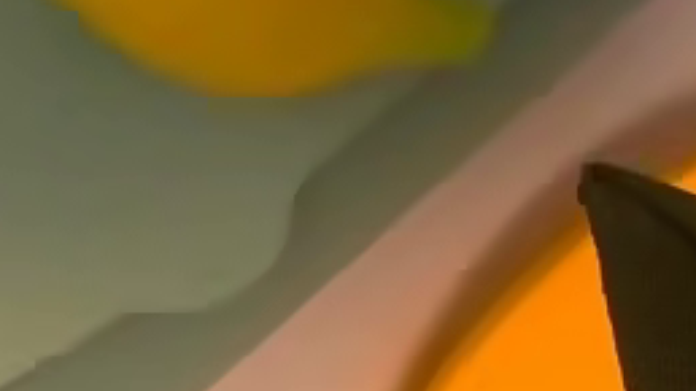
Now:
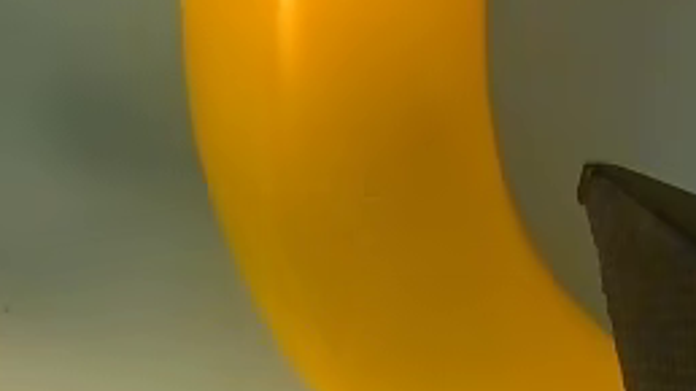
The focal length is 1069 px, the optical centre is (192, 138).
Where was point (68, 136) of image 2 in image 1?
out of view
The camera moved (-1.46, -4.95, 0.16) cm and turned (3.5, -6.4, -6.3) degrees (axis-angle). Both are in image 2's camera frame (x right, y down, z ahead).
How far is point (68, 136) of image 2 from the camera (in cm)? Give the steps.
In image 1: out of view, so can't triangulate
Depth by eye ≈ 14.9 cm
